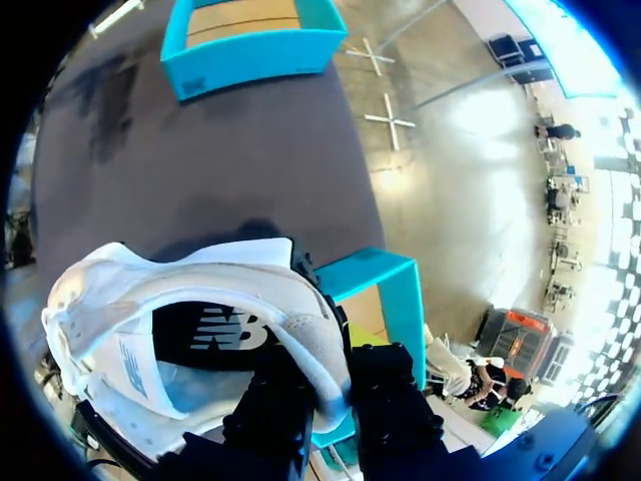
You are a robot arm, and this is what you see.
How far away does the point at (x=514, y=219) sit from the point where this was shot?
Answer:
Somewhere near 238.5 cm.
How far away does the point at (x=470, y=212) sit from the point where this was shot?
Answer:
Somewhere near 180.3 cm.
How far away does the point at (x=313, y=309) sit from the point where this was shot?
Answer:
Somewhere near 8.8 cm.
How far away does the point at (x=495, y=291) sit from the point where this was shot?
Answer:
Somewhere near 234.5 cm.
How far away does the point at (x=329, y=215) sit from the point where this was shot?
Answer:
Somewhere near 40.1 cm.
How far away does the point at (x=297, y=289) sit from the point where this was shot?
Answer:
Somewhere near 9.2 cm.
